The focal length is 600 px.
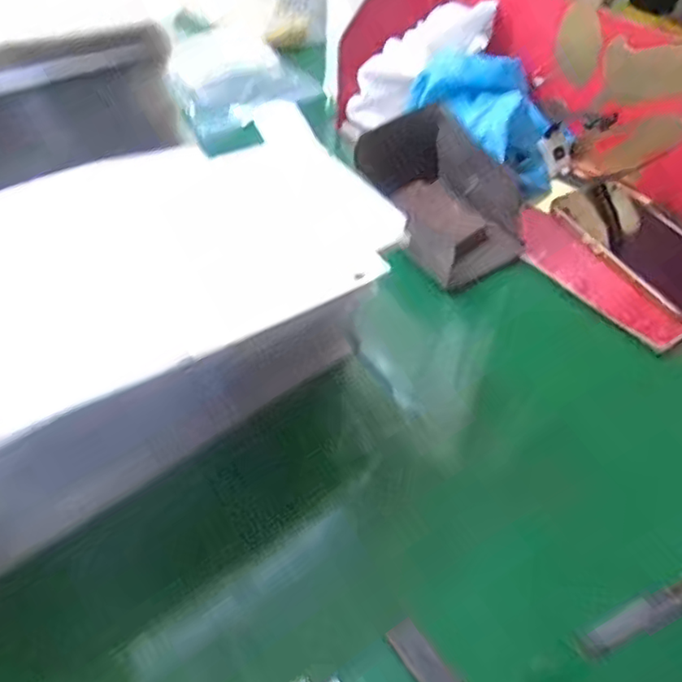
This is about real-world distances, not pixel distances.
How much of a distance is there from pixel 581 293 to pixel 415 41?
31.8 cm

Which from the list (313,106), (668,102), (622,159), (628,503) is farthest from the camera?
(313,106)

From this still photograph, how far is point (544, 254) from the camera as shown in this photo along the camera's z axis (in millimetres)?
561

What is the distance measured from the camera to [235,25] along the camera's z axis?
802 mm

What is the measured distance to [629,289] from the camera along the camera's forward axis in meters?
0.532

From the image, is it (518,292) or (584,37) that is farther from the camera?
(584,37)

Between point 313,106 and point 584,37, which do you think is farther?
point 313,106

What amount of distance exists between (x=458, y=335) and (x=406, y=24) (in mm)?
363

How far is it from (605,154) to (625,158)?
21 mm

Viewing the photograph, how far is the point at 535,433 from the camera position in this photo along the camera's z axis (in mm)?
529

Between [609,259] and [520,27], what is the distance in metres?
0.283

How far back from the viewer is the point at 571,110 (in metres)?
0.650

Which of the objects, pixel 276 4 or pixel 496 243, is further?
pixel 276 4

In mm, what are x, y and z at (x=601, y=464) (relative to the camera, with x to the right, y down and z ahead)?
(213, 101, 509)

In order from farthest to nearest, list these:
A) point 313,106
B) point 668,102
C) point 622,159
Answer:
point 313,106 → point 622,159 → point 668,102

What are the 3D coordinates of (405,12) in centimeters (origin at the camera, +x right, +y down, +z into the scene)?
(7.0, -36.0, 65.2)

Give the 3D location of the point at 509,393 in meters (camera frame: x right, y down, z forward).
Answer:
(0.146, 0.045, 0.536)

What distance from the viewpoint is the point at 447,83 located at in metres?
0.607

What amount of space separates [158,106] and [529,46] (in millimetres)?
416

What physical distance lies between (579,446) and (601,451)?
0.016 meters

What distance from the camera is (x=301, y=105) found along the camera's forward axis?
0.741m

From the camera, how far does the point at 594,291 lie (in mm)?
533

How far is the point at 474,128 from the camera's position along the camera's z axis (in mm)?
582
